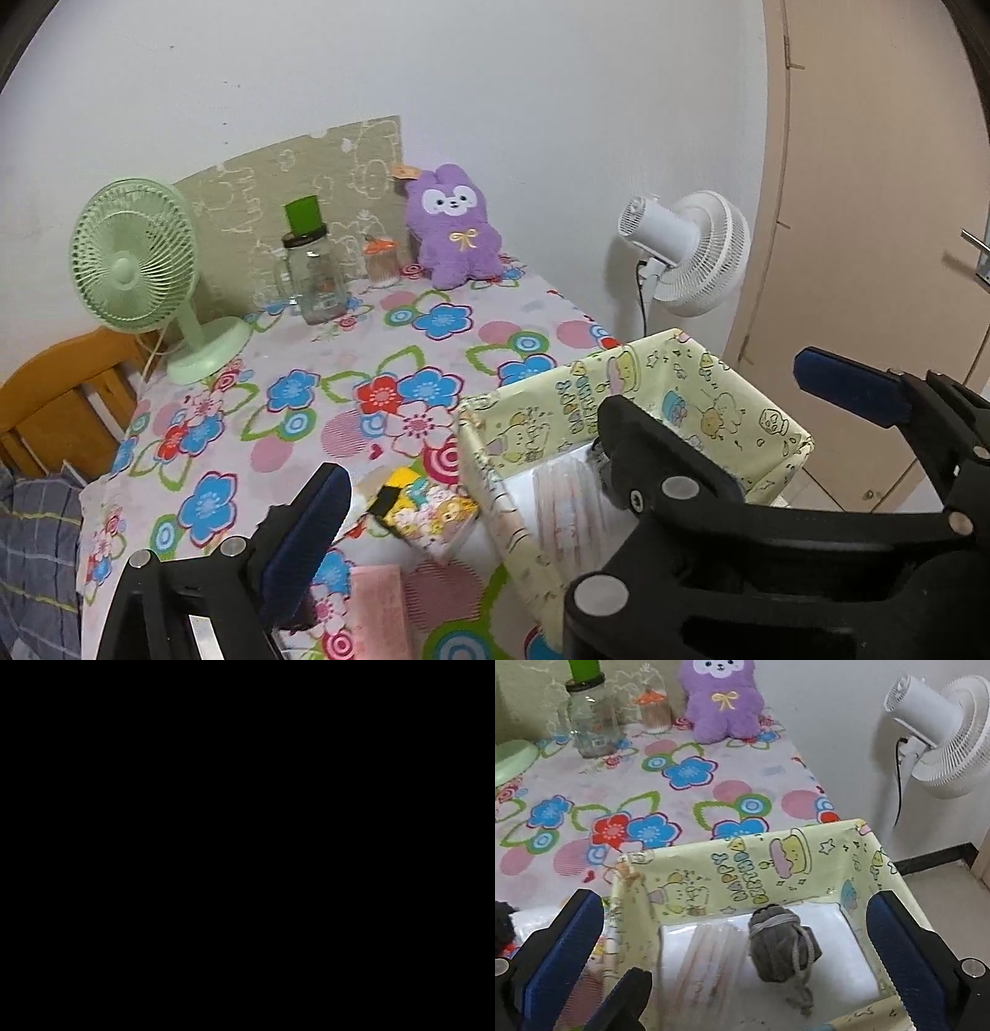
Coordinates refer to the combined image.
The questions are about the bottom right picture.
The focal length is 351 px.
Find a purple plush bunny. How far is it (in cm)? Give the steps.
Pixel: (723, 687)
Edges: (683, 690), (756, 682)
Apparent size = √((756 - 683)² + (690 - 682)²) = 73 px
Physical size ≈ 12.8 cm
Distance from the camera = focal length × physical size / apparent size = 351 × 12.8 / 73 = 61.5 cm
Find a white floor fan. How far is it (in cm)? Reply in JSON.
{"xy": [947, 732], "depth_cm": 60.5}
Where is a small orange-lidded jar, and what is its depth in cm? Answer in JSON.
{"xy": [655, 713], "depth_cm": 62.2}
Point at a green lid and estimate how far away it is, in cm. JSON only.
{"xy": [584, 666], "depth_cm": 50.3}
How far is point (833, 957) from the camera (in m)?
0.261
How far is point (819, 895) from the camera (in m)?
0.295
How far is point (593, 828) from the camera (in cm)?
42.7
